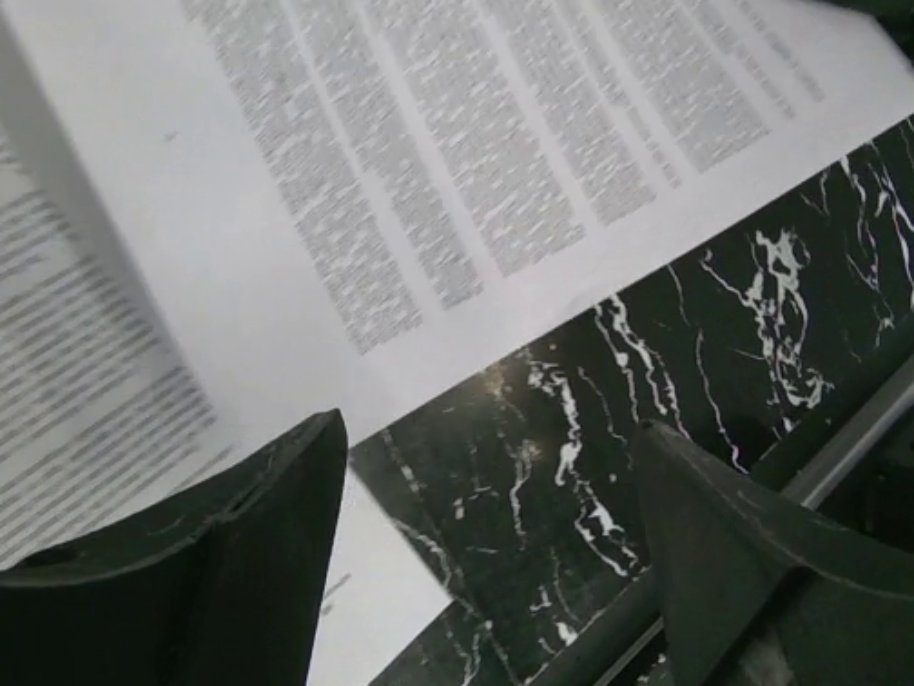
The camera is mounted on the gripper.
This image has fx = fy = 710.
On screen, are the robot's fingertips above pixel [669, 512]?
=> Yes.
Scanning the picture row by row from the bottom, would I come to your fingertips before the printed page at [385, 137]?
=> Yes.
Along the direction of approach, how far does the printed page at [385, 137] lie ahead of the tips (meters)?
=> 0.158 m.
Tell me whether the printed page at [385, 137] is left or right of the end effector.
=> Left.
